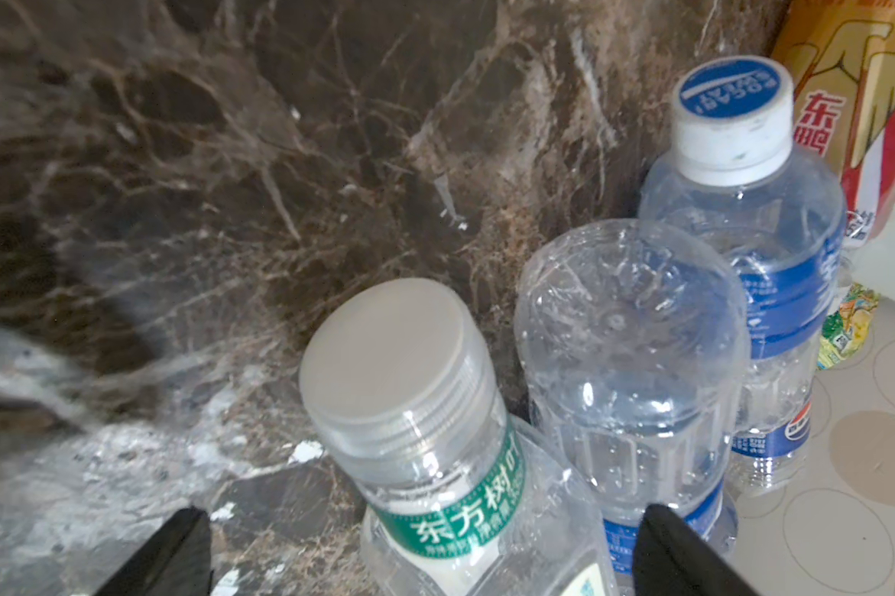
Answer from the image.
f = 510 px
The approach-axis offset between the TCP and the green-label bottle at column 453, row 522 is 0.012 m.
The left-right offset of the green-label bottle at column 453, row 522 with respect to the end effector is 0.009 m right.
